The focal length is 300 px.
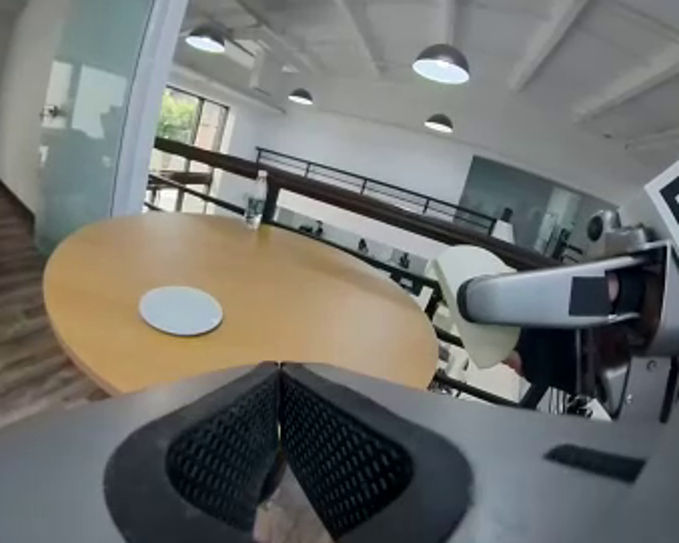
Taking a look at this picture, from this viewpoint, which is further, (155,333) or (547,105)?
(547,105)

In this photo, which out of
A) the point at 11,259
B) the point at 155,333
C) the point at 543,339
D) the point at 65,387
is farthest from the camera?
the point at 11,259

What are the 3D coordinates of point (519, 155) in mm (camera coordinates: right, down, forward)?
(3733, -2181, 5582)

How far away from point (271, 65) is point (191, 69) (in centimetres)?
156.4

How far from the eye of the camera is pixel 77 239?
57.0 cm

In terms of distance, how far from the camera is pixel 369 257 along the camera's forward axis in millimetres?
1180

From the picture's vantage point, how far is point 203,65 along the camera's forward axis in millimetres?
4159

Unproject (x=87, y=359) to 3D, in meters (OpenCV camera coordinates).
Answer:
(-0.334, 0.138, 0.327)

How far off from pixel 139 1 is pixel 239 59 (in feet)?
12.910

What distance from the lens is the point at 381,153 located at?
19.694ft

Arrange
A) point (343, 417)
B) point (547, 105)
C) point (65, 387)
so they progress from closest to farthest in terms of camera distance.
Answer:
point (343, 417) → point (65, 387) → point (547, 105)

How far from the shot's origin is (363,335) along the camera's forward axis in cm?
67.0

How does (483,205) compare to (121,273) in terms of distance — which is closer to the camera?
(121,273)

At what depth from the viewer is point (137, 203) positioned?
1.297 metres

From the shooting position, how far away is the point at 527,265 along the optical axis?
103.1 cm

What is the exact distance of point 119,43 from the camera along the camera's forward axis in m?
0.942

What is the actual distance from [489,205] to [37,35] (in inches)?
299.61

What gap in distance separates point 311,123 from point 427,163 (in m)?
2.604

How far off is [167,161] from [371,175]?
4.201 meters

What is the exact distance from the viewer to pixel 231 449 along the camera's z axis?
3.13 inches

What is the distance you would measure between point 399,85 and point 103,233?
6384mm

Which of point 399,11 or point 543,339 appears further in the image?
point 399,11

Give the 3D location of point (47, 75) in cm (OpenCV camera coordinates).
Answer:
(-224.7, -147.0, 134.3)
